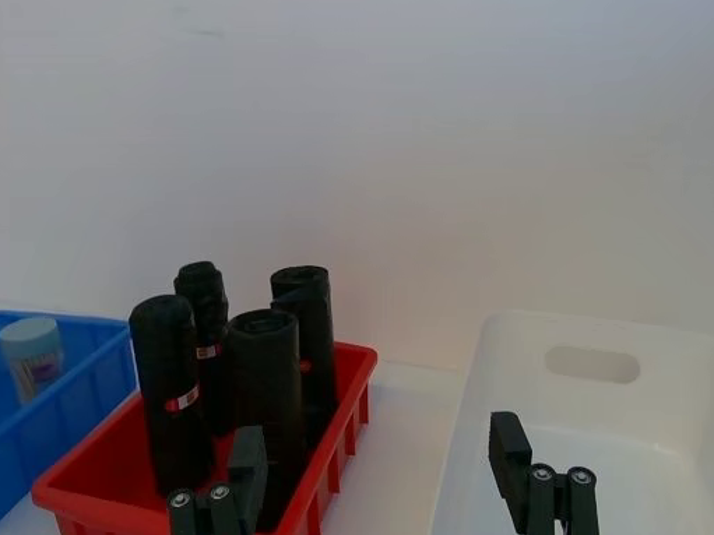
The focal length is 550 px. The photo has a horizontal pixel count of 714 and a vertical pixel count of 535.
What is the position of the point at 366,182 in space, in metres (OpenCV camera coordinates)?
(0.010, -0.086, 0.555)

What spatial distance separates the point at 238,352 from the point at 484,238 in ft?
0.928

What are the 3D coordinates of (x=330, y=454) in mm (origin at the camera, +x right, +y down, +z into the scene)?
(-18, 131, 384)

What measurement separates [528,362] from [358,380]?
0.153 m

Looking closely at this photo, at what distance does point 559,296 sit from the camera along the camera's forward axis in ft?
1.753

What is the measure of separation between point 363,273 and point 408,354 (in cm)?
10.5

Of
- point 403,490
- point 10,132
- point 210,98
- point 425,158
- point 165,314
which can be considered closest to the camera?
point 165,314

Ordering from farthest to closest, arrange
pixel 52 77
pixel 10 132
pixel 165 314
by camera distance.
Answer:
pixel 10 132 → pixel 52 77 → pixel 165 314

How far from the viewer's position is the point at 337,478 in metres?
0.429

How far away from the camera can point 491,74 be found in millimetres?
483

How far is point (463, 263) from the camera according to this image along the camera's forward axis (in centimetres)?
55.4

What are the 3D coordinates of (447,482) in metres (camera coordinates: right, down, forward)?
(0.052, 0.123, 0.312)

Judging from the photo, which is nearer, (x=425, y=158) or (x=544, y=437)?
(x=544, y=437)

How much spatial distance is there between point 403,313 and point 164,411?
0.279 meters

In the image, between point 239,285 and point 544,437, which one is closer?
point 544,437

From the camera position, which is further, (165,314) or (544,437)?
(544,437)

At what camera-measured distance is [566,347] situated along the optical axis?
47.4 cm

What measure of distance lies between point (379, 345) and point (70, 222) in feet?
1.350

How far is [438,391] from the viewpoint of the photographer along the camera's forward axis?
563mm

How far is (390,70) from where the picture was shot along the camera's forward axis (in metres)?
0.509

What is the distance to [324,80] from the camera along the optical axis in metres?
0.531

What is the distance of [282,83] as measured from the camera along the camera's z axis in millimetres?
545

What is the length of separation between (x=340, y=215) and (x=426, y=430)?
0.232 meters
